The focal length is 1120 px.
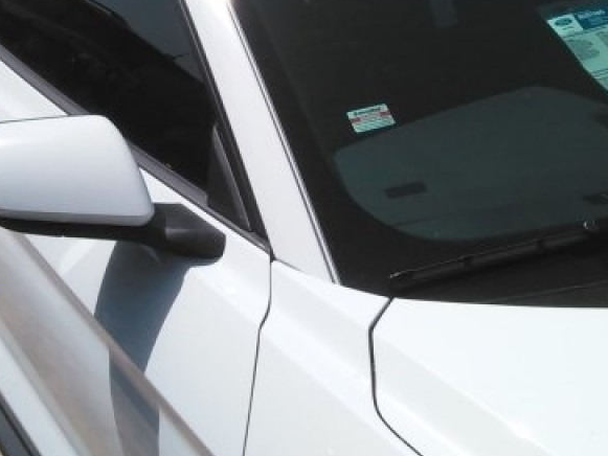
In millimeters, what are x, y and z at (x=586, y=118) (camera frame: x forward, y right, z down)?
(1704, 431, -167)

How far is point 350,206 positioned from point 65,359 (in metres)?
0.64

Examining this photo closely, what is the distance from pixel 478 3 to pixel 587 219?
0.45 m

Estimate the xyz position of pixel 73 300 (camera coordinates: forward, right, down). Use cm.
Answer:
(182, -37, 12)

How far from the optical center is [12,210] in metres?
1.58

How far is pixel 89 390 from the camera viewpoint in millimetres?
1829

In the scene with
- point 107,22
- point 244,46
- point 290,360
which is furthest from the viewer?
point 107,22

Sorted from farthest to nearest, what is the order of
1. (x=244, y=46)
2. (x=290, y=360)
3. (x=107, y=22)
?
(x=107, y=22) > (x=244, y=46) > (x=290, y=360)

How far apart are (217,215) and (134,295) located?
17cm

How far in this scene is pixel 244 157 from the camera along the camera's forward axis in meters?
1.58

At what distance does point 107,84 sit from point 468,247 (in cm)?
80

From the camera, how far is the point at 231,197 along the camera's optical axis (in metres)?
1.61

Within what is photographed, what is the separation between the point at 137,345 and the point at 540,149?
0.66 m

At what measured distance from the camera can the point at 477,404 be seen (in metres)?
1.26

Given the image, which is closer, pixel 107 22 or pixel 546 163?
pixel 546 163

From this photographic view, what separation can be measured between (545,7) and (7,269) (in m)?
1.07

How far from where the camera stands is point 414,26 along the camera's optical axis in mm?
1759

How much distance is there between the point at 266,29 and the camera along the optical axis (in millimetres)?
1674

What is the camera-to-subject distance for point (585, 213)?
156 cm

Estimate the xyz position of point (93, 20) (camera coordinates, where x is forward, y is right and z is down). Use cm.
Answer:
(209, -40, -39)

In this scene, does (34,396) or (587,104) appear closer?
(587,104)

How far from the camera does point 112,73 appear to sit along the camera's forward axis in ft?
6.54
